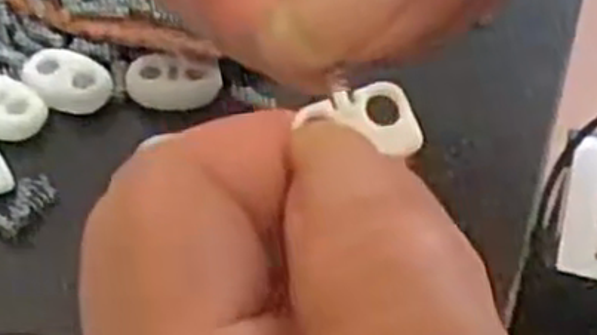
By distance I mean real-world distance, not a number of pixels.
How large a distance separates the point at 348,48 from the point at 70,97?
0.352 feet

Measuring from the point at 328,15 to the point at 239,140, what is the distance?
23 millimetres

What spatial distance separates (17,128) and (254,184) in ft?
0.37

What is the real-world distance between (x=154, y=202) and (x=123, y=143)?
4.11 inches

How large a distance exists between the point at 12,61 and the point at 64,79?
0.02 metres

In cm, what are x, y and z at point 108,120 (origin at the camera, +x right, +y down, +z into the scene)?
(-4.5, -1.1, 23.7)

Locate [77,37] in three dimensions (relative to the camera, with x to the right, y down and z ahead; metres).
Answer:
(-0.055, -0.032, 0.248)

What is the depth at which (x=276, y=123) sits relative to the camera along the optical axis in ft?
0.48

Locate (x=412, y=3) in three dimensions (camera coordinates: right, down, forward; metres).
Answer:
(0.016, -0.024, 0.146)

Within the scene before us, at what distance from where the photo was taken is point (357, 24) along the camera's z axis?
5.79 inches

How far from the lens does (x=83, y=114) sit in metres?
0.24

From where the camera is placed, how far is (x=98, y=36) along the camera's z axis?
0.25m

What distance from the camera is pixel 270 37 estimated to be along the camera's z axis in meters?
0.15

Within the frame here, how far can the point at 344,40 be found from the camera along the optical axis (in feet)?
0.48

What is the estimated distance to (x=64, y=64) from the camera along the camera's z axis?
24.1 centimetres

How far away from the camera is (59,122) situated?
0.776ft

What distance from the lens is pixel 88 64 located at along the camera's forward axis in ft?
0.79

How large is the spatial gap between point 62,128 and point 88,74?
0.01 meters
